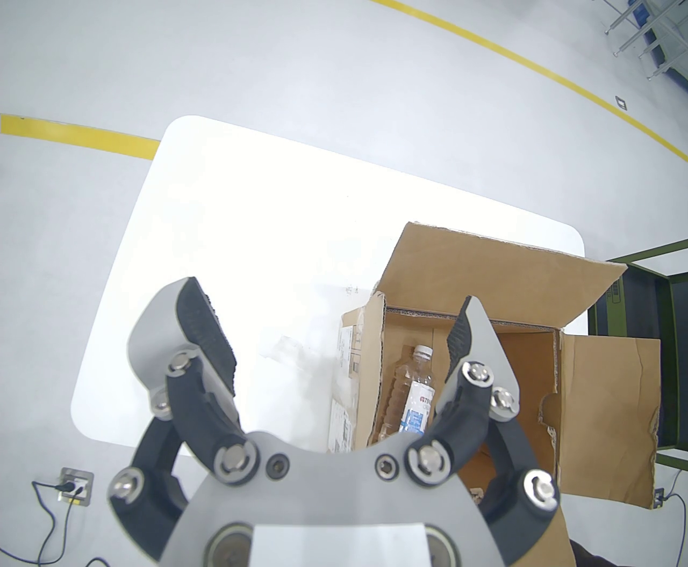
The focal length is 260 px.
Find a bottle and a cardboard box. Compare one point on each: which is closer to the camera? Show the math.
Bottle: pixel (407, 412), depth: about 39.9 cm
Cardboard box: pixel (588, 392), depth: about 33.9 cm
Compare the depths: 33.9 < 39.9
Closer to the camera: cardboard box
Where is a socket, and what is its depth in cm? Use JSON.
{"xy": [82, 479], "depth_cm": 80.0}
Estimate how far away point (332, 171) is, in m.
0.524
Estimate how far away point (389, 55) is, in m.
1.445
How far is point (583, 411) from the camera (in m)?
0.338
